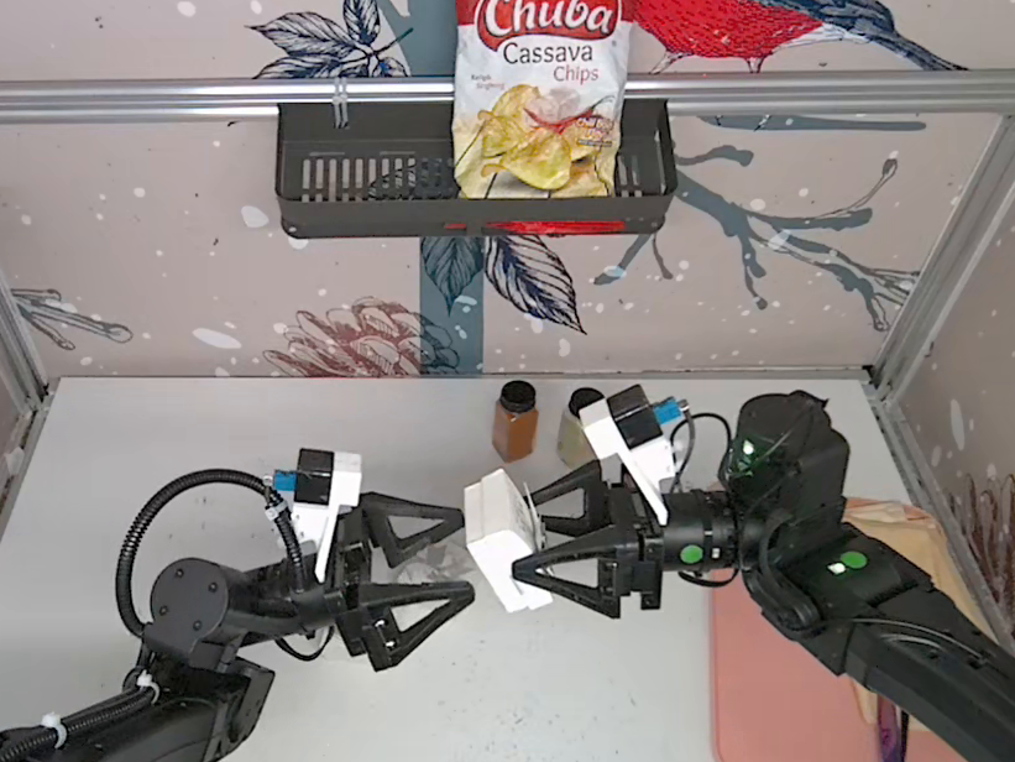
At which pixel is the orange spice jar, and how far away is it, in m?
(517, 407), 1.073 m
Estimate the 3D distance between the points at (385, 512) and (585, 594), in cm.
17.6
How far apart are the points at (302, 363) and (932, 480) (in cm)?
85.5
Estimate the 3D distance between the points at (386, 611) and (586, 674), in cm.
38.7
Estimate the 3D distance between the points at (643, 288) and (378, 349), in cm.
36.3
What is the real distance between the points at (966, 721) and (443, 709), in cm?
52.5
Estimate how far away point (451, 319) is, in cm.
120.7
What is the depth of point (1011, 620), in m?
1.029
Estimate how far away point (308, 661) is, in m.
0.713
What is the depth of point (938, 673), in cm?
51.3
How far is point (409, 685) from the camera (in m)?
0.960
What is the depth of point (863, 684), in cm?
56.0
